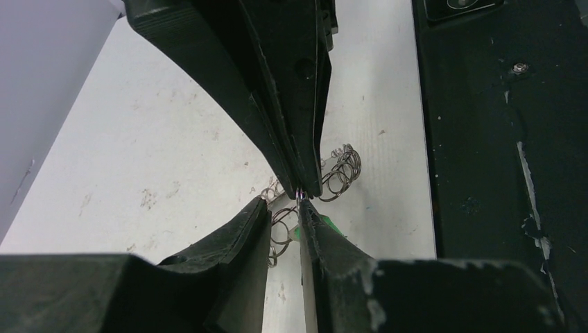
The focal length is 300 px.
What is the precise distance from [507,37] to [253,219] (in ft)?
0.995

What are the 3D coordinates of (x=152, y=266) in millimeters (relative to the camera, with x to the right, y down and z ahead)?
(-18, 12, 39)

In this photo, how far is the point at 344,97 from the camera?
33.0 centimetres

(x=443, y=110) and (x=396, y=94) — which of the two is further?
(x=396, y=94)

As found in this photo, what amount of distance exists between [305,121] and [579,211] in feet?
0.671

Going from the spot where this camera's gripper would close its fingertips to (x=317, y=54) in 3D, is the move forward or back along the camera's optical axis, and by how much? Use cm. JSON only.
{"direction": "back", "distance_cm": 3.9}

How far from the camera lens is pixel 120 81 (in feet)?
1.970

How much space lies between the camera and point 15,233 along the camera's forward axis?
0.523 metres

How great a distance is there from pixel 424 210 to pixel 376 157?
66 millimetres

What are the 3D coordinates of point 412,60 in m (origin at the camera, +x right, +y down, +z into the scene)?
(0.126, -0.115, 0.313)

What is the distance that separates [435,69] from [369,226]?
0.170 m

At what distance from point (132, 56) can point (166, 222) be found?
1.433 ft

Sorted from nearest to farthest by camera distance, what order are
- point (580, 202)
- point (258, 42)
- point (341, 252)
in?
point (341, 252) → point (258, 42) → point (580, 202)

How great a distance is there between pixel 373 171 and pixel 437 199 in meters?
0.061

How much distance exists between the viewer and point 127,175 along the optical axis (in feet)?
1.475

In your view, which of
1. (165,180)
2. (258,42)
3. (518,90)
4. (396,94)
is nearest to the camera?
(258,42)

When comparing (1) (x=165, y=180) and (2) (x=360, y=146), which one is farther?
(1) (x=165, y=180)

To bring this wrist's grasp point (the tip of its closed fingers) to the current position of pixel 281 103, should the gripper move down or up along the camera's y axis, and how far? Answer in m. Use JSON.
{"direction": "up", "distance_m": 0.045}

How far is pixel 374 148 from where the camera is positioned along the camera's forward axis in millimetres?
288

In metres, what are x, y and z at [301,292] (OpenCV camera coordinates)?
(0.008, 0.105, 0.259)

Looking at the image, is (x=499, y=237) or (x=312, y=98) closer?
(x=312, y=98)

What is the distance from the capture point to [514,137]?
0.773 feet

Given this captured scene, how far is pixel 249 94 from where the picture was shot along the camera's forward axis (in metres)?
0.119

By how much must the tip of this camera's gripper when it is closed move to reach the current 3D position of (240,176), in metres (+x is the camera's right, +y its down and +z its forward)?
(-0.054, -0.010, 0.198)

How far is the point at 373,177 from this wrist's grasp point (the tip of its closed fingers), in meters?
0.150

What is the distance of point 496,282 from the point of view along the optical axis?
1.23 inches

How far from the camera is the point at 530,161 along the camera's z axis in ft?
0.733
